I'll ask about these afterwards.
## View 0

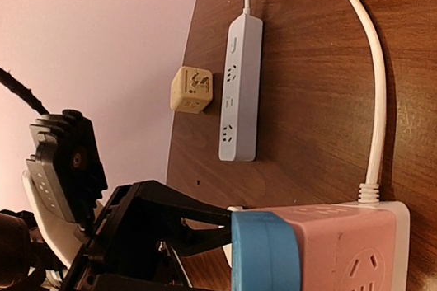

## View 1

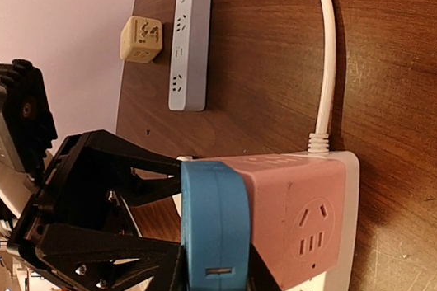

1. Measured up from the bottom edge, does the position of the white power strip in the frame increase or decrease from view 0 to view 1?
increase
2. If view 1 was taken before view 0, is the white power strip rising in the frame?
no
